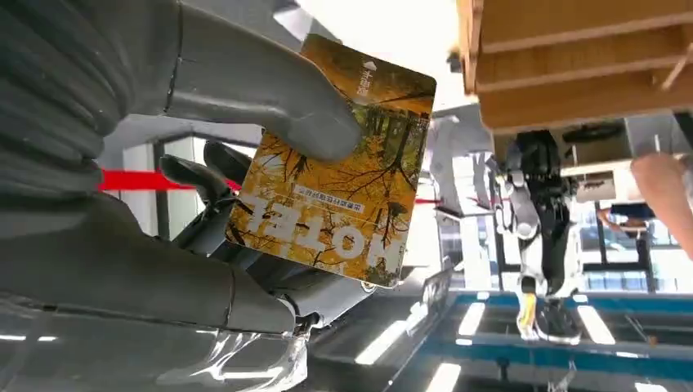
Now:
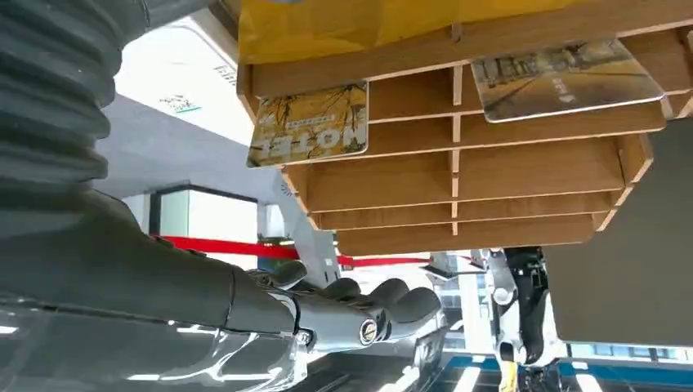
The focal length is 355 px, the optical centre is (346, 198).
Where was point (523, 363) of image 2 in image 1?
[544, 295]
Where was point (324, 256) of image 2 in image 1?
hidden
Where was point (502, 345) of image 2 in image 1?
[524, 279]
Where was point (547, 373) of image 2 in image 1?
[565, 304]
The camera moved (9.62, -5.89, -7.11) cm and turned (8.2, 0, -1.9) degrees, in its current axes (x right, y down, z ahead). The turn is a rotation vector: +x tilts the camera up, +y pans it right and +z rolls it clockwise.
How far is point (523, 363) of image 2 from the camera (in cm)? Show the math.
In image 1: (544, 295)
Lens distortion: small
With the camera's turn undone = (544, 295) rotated by (-8.2, 0, 1.9) degrees = (550, 359)
Shift in x = 550 − 523 = 27 px
Pixels from centre = 550 − 346 = 204 px
Depth = (focal length × move right − pixels from centre × move ahead) / shift = (355 × 9.62 − 204 × (-7.11)) / 27 = (3415.1 − (-1450.44)) / 27 = 4865.54 / 27 = 180.2 cm
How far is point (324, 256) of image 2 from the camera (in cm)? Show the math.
In image 1: hidden, so can't triangulate
Depth ≈ 157.8 cm
